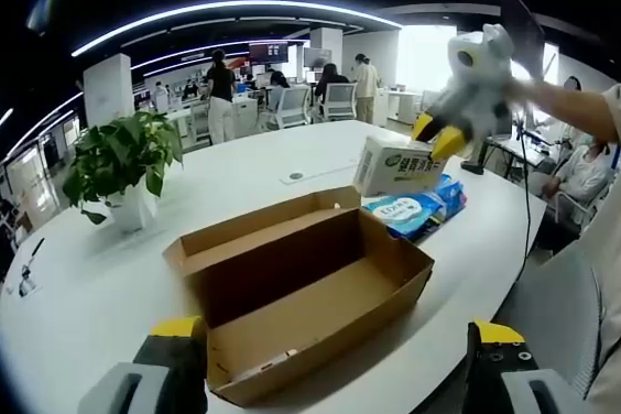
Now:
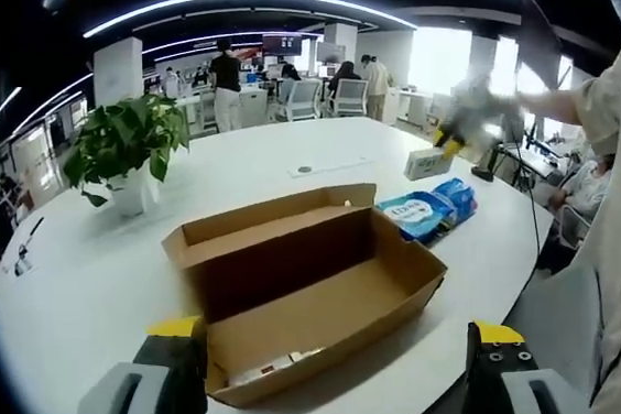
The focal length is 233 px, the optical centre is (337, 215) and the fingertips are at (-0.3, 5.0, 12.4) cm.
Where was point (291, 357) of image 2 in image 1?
[288, 353]
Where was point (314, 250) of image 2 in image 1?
[306, 252]
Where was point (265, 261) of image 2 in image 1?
[261, 265]
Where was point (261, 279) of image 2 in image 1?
[257, 283]
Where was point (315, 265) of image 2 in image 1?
[308, 267]
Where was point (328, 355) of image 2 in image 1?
[324, 349]
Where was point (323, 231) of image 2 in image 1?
[313, 234]
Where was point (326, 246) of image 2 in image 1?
[317, 247]
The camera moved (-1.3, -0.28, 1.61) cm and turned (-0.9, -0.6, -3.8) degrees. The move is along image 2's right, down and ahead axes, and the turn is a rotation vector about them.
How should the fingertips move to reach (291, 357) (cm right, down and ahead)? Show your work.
In image 1: (288, 353)
Lens distortion: significant, but it mostly cancels in the depth
Corrected for the turn = (288, 353) rotated by (0.9, 0.6, 3.8) degrees = (282, 344)
Parallax in y = 344 - 357 = -13 px
Pixels from centre = 344 - 215 = 129 px
Depth = (focal length * move down - pixels from centre * move ahead) / parallax = (233 * (-0.28) - 129 * 1.61) / (-13) = (-65.24 - 207.69) / (-13) = -272.93 / (-13) = 21.0 cm
Right of the camera: about -4.9 cm
Down from the camera: about 15.0 cm
Offset = (right, down, depth) - fingertips = (-4.9, 15.0, 21.0) - (-0.3, 5.0, 12.4) = (-4.6, 10.0, 8.6) cm
Would closing now pinch that exact spot? no
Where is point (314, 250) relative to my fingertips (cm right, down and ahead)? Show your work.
In image 1: (306, 252)
Lens distortion: small
Corrected for the turn = (306, 252) rotated by (0.9, 0.6, 3.8) degrees = (306, 246)
Parallax in x = 306 - 314 = -8 px, too small to triangulate
Depth by eye: about 32.8 cm
Right of the camera = (x - centre x) * depth / focal length = (314 - 337) * 32.8 / 233 = -3.2 cm
Down from the camera = (y - centre y) * depth / focal length = (250 - 215) * 32.8 / 233 = 4.9 cm
Offset = (right, down, depth) - fingertips = (-3.2, 4.9, 32.8) - (-0.3, 5.0, 12.4) = (-2.9, -0.1, 20.4) cm
Would closing now pinch that exact spot? no
